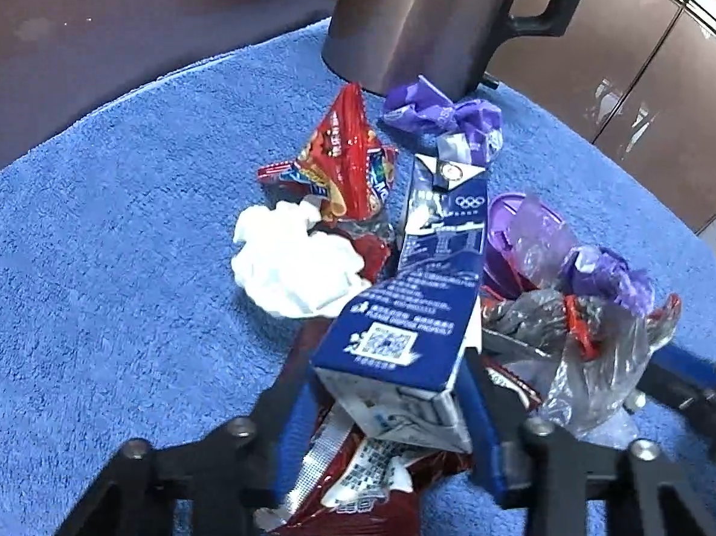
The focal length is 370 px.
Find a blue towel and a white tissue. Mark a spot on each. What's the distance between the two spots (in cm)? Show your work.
Blue towel: at (81, 314), depth ≈ 13.0 cm
White tissue: at (293, 273), depth ≈ 14.8 cm
Difference in the image plane ≈ 10.9 cm
Depth difference = 14.8 − 13.0 = 1.8 cm
Straight-line distance = √(difference in the image plane² + depth difference²) = √(10.9² + 1.8²) = 11.0 cm
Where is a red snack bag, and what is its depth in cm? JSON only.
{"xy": [343, 166], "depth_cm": 16.1}
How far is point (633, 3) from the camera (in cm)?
59.8
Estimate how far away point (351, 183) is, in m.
0.163
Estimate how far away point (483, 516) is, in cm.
13.1
